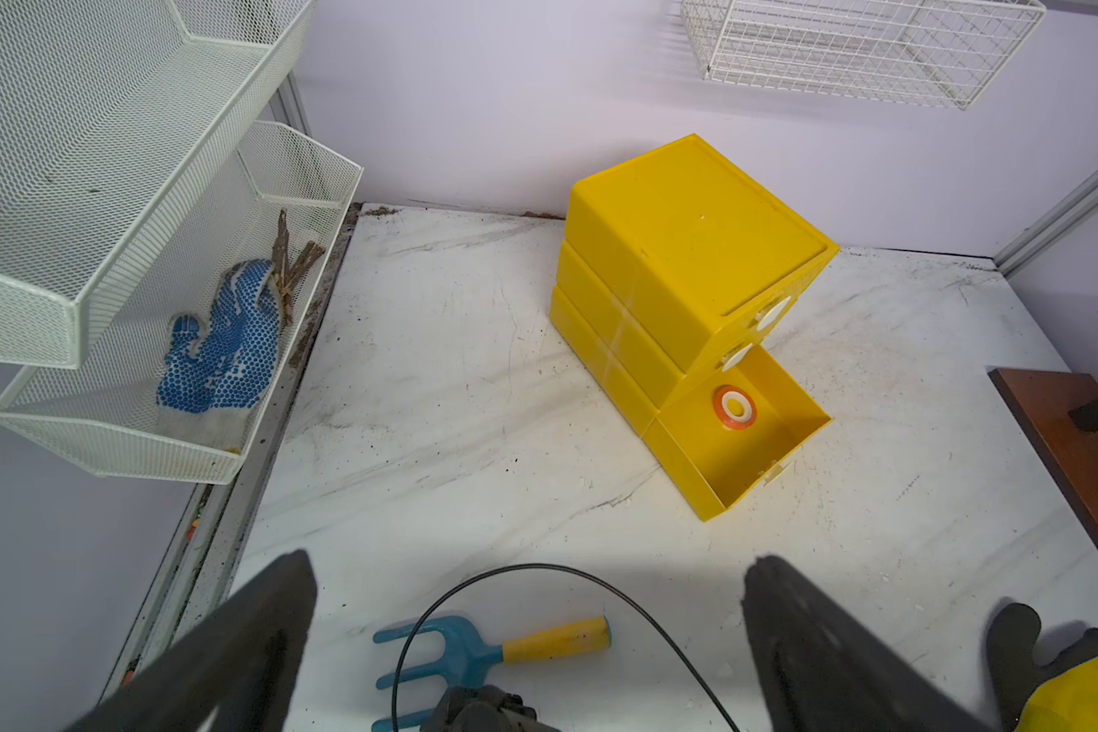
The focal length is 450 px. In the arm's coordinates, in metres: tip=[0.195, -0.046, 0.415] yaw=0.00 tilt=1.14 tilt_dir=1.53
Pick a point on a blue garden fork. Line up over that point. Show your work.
Blue garden fork: pixel (467, 661)
Spot straight below the gripper: (492, 677)
Gap right in the image ≈ -0.024 m
Gap up in the image ≈ 0.011 m
Image right, in the arm's axes = (cos(yaw), sin(yaw)) = (cos(0.00), sin(0.00)) = (1.000, 0.000)
Image up, in the arm's axes = (-sin(yaw), cos(yaw)) = (0.000, 1.000)
Move = gap right · image right + gap up · image up = -0.024 · (1.000, 0.000) + 0.011 · (0.000, 1.000) = (-0.024, 0.011) m
Goal = tip + move = (0.195, -0.046) + (-0.024, 0.011) = (0.171, -0.035) m
Length of the move = √((-0.024)² + 0.011²) = 0.026 m
Lined up already (within 0.02 m)? 0.026 ≥ 0.02, so no
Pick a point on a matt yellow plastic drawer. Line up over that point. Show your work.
Matt yellow plastic drawer: pixel (702, 253)
Spot straight below the gripper: (492, 677)
Gap right in the image ≈ 0.176 m
Gap up in the image ≈ 0.293 m
Image right, in the arm's axes = (cos(yaw), sin(yaw)) = (cos(0.00), sin(0.00)) = (1.000, 0.000)
Image up, in the arm's axes = (-sin(yaw), cos(yaw)) = (0.000, 1.000)
Move = gap right · image right + gap up · image up = 0.176 · (1.000, 0.000) + 0.293 · (0.000, 1.000) = (0.176, 0.293) m
Goal = tip + move = (0.195, -0.046) + (0.176, 0.293) = (0.371, 0.247) m
Length of the move = √(0.176² + 0.293²) = 0.342 m
Lined up already (within 0.02 m)? 0.342 ≥ 0.02, so no
